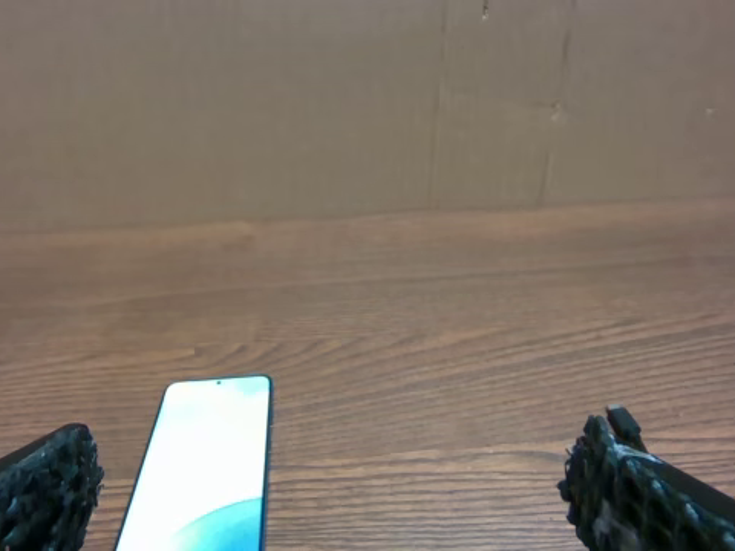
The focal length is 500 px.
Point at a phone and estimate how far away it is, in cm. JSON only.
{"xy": [196, 510], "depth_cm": 26.9}
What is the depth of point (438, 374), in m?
0.370
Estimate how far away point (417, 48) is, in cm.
54.8
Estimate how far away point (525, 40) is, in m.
0.552
